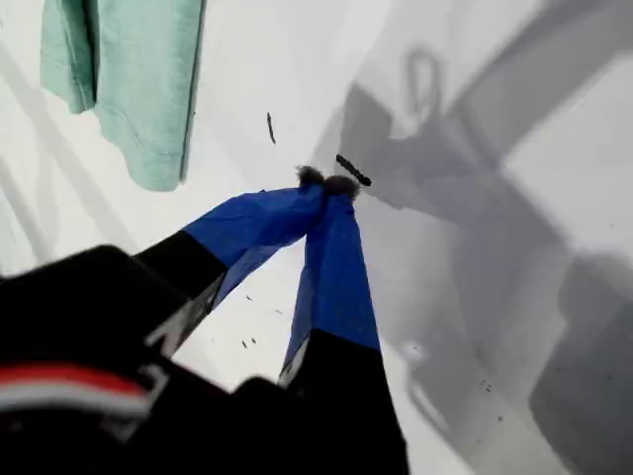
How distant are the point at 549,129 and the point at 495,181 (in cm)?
1.9

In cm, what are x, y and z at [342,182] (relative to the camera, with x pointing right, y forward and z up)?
(1.0, 16.7, 1.9)

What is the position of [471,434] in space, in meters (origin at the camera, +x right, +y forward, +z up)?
(0.052, 0.160, -0.065)

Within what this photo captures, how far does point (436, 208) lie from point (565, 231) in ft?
0.12

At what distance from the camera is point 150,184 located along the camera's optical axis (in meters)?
0.25

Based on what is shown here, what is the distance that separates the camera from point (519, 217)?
4.98 inches

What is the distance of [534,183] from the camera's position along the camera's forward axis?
122 mm

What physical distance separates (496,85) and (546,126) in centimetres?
1.6

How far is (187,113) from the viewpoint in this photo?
0.22 m

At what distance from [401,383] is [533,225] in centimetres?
8.0

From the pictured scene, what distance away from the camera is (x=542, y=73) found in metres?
0.11

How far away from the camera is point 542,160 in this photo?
0.12 m

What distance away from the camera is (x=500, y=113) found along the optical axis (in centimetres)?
12.2

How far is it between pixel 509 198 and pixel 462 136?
0.02m

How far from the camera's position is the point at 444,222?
5.62 inches

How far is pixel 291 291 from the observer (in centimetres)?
21.1

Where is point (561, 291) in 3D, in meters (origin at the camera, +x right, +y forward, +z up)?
(0.063, 0.125, -0.014)

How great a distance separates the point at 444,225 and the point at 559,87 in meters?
0.05
